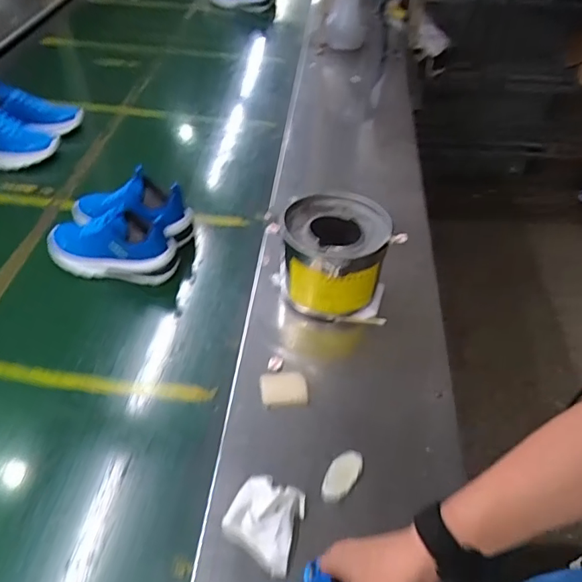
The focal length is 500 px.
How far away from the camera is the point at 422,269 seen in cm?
74.4

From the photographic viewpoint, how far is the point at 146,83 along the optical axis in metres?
1.351

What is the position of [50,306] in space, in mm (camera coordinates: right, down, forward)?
(-363, 23, 760)

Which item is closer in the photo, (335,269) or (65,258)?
(335,269)

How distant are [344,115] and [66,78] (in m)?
0.848

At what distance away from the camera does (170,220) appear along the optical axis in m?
0.773

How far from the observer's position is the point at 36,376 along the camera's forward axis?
0.636 meters

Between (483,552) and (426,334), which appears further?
(426,334)

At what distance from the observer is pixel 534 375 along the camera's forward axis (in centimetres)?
155.8

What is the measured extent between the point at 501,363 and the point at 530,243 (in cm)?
58.8

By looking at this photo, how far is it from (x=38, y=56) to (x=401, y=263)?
50.67 inches

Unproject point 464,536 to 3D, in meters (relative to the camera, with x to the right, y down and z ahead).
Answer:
(0.130, 0.183, 0.376)

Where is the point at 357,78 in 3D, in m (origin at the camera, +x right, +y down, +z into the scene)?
(0.167, -0.531, 1.260)

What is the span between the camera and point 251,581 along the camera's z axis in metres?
0.470

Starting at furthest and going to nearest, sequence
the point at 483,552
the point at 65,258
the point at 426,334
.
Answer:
1. the point at 65,258
2. the point at 426,334
3. the point at 483,552

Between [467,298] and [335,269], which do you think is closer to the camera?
[335,269]

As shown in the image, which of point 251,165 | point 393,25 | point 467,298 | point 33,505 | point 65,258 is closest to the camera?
point 33,505

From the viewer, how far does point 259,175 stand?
40.77 inches

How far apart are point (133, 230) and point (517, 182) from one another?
1601 millimetres

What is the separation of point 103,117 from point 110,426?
801 millimetres

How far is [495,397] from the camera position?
1.479m

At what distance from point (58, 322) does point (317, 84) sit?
883 mm

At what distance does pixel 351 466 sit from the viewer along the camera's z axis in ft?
1.765
